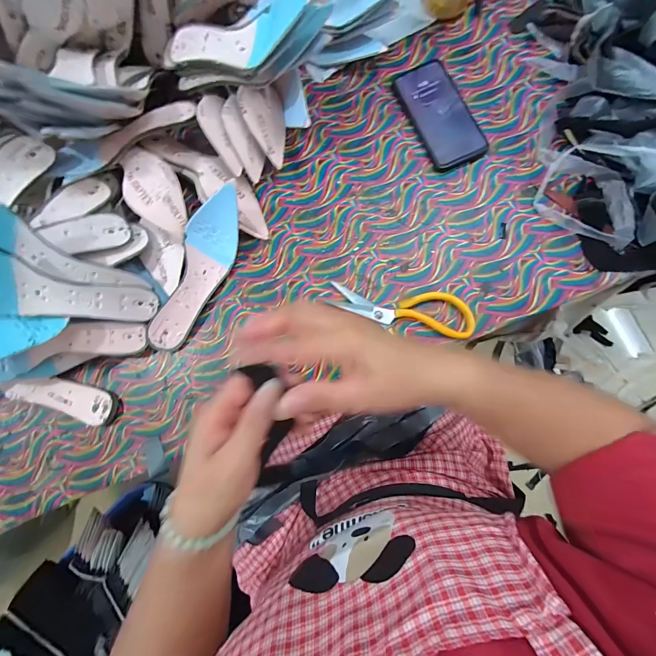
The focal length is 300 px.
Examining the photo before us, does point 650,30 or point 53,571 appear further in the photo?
point 53,571

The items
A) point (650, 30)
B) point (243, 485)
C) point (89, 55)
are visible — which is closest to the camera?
point (243, 485)

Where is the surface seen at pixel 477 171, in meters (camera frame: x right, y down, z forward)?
(0.212, -0.223, 0.425)

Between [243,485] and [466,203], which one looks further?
[466,203]

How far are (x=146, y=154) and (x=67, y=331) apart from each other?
0.852ft

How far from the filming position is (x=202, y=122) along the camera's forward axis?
40.1cm

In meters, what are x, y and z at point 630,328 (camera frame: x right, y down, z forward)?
(1.015, 0.000, 1.004)

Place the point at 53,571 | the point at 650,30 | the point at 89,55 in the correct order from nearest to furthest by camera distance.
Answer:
the point at 650,30, the point at 89,55, the point at 53,571

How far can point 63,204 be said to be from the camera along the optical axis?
38.9 cm

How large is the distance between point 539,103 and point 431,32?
0.653ft

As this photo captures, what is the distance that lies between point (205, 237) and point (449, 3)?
0.498 meters

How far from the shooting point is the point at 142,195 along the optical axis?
39.8 cm

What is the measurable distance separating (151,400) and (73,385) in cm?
11.2

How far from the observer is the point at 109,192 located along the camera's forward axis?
0.411m

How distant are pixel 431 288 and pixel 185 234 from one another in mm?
338

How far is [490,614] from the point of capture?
16.7cm

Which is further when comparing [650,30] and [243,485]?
[650,30]

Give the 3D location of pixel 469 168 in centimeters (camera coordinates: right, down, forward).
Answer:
(20.2, -22.8, 42.8)

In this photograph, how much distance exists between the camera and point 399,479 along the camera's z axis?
0.392 metres

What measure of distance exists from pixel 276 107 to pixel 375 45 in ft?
0.564

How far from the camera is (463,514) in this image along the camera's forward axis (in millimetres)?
249

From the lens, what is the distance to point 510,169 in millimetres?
420

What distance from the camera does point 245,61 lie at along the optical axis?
370 mm
